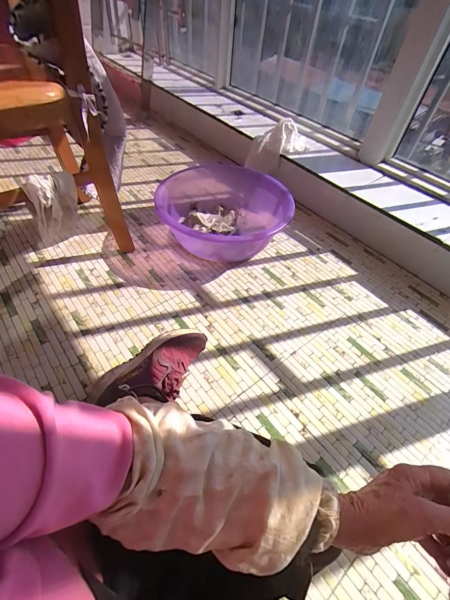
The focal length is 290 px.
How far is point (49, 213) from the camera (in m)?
0.62
